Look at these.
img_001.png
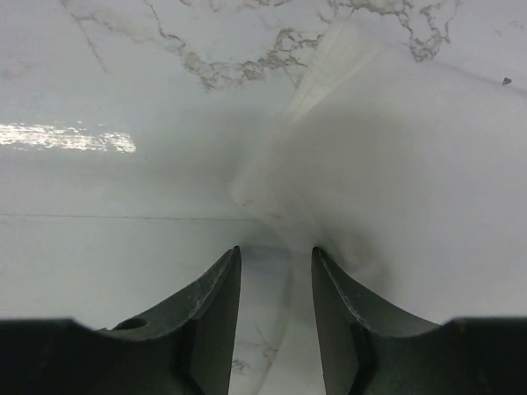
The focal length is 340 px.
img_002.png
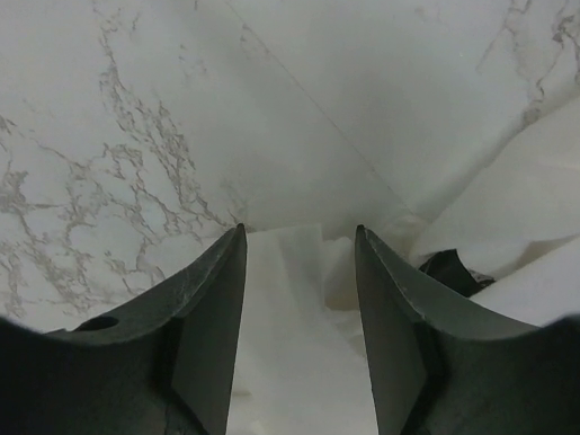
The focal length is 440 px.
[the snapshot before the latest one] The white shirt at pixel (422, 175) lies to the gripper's right.
